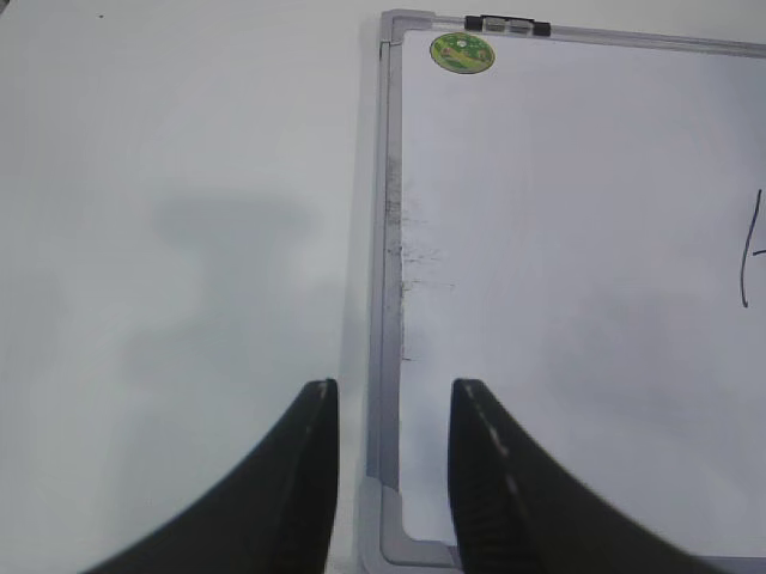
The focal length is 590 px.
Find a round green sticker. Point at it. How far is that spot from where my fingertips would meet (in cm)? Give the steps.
Where the fingertips would meet: pixel (396, 440), depth ≈ 12.0 cm
Round green sticker: pixel (461, 53), depth ≈ 50.2 cm
Ahead = object depth − fingertip depth = 50.2 − 12.0 = 38.2 cm
Right of the fingertips ≈ 6.3 cm
Down from the fingertips ≈ -21.7 cm
Straight-line distance = √(ahead² + right² + down²) = √(38.2² + 6.3² + (-21.7)²) = 44.4 cm
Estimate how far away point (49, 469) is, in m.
0.298
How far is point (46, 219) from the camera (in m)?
0.382
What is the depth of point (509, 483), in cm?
8.0
